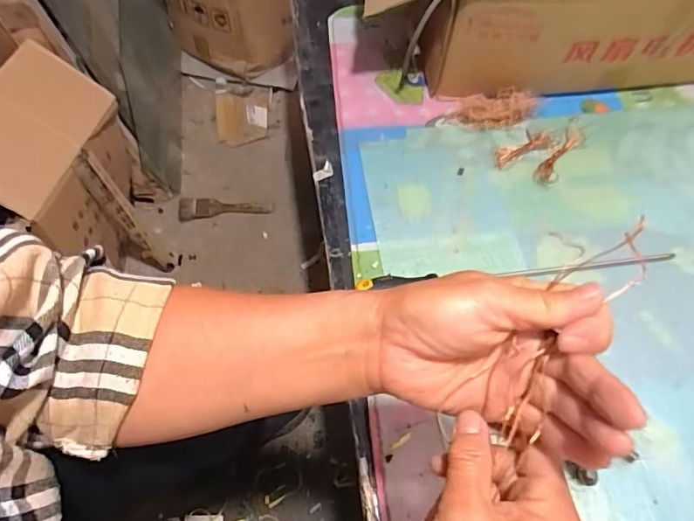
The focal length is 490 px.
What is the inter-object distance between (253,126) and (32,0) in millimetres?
517

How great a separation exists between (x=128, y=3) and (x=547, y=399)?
119.4 centimetres

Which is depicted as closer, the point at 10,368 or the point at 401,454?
the point at 10,368

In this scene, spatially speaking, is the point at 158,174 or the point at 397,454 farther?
the point at 158,174

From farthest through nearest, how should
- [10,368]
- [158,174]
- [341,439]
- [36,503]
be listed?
[158,174], [341,439], [36,503], [10,368]

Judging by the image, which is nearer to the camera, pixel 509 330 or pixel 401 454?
pixel 509 330

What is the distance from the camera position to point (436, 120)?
73.6cm

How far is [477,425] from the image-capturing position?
268 millimetres

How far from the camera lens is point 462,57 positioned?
69.9 centimetres

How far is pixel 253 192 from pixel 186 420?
31.05 inches

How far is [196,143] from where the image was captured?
1.128 metres

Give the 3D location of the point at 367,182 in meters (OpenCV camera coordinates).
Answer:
(0.028, -0.107, 0.678)

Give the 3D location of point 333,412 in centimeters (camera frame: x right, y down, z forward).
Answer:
(-2.2, 24.0, 78.3)

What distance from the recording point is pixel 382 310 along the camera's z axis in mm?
265

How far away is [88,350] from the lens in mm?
272

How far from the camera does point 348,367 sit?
0.273 m

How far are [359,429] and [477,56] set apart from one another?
0.527 meters

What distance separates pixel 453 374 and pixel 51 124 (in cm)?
65.8

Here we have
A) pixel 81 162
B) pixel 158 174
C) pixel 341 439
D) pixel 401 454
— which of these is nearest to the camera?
pixel 401 454

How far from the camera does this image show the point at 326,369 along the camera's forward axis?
0.904 ft

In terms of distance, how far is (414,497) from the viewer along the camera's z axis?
461mm

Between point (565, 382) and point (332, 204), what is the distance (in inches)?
18.27

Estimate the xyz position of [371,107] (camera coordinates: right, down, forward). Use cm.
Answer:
(3.8, -23.5, 76.1)
